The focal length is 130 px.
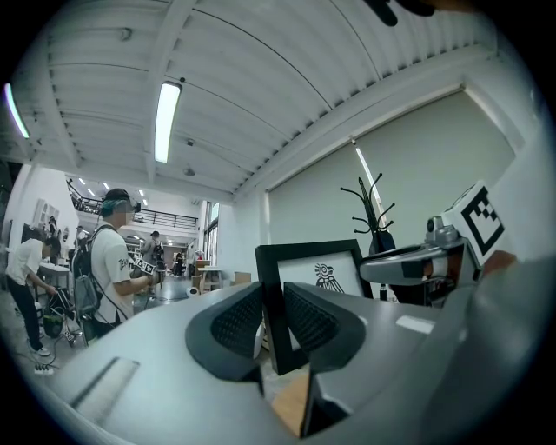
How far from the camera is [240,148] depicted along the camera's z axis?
6.184 feet

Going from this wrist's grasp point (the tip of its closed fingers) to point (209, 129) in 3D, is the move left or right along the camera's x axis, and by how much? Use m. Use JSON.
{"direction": "left", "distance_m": 0.900}

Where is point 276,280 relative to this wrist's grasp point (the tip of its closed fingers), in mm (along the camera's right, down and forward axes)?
(-7, 1, 3)

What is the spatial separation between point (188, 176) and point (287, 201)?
2110 mm

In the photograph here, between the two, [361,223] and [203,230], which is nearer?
[361,223]

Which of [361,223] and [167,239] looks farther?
[167,239]

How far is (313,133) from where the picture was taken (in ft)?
5.096

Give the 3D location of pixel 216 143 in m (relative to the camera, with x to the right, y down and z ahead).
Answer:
(-0.883, -1.157, 1.727)

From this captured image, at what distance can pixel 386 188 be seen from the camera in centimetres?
109.2

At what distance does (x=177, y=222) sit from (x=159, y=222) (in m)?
0.732

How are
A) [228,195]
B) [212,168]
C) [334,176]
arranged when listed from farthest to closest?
[228,195] > [212,168] > [334,176]

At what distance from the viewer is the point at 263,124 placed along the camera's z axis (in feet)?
4.996

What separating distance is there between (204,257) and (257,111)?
17.131 ft

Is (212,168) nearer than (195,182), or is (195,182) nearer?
(212,168)

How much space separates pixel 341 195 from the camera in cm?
145.8

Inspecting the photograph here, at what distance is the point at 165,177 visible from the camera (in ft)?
7.290

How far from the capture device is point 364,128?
1204 mm

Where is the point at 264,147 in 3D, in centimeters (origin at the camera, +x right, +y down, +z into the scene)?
(-16.8, -115.5, 191.8)

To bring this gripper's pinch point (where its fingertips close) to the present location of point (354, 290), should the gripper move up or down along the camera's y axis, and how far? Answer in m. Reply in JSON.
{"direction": "down", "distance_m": 0.037}

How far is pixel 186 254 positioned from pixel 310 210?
18.260ft

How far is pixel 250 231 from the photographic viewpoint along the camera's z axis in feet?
8.187

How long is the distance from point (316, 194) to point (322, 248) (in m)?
1.716

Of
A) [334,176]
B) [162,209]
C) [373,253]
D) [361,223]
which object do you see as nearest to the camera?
[373,253]

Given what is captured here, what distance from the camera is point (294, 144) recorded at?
1794 mm

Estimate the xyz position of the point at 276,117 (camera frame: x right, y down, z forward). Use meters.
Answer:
(0.020, -1.315, 1.432)

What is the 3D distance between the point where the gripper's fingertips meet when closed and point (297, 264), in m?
0.024

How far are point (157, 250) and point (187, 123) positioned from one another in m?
2.981
